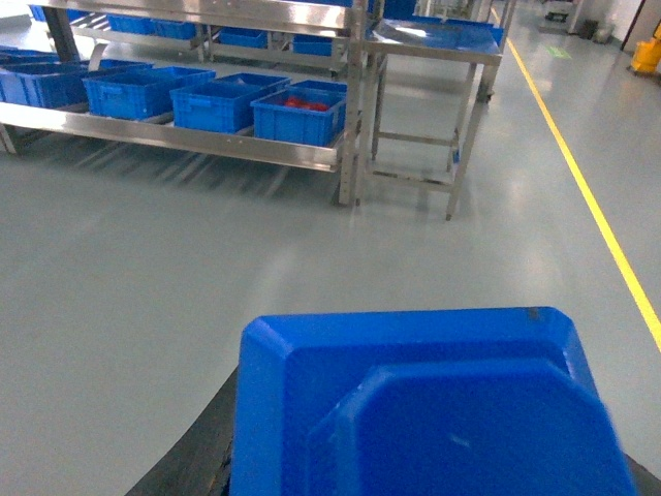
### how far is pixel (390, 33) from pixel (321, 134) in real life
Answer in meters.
0.57 meters.

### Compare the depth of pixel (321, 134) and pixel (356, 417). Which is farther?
Pixel (321, 134).

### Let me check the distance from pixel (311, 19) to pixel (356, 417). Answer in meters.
1.72 meters.

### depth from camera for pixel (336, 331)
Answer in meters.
0.07 meters.

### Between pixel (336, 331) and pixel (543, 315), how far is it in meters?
0.03 meters.

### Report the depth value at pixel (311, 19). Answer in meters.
1.52 meters.

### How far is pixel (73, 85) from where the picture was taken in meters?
2.07 meters.

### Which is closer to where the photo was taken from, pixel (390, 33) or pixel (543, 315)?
Pixel (543, 315).

